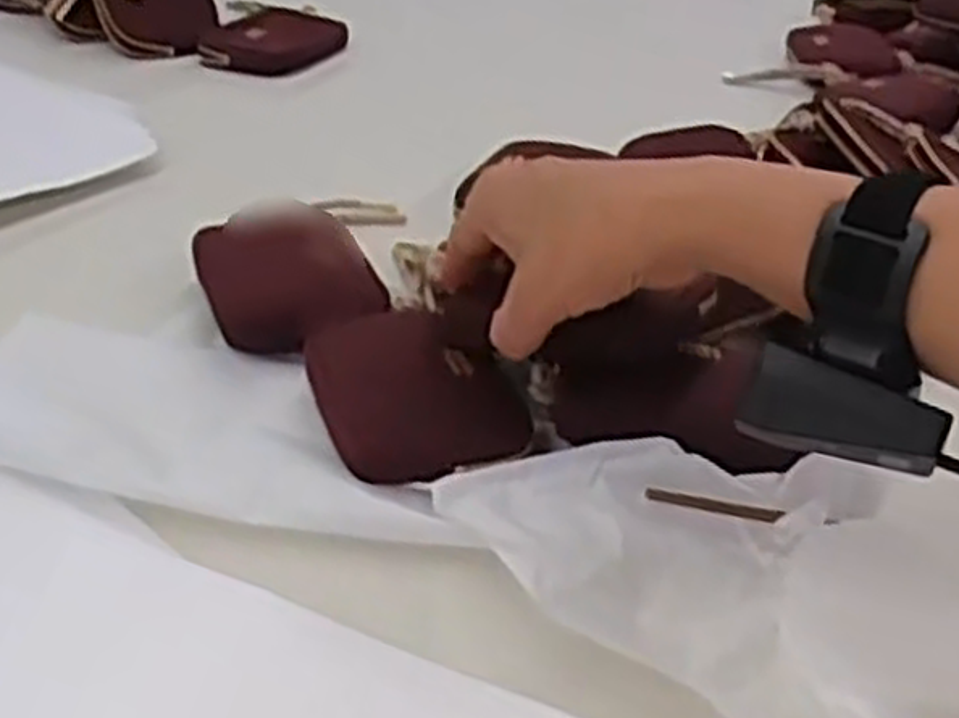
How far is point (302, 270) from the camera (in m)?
0.599
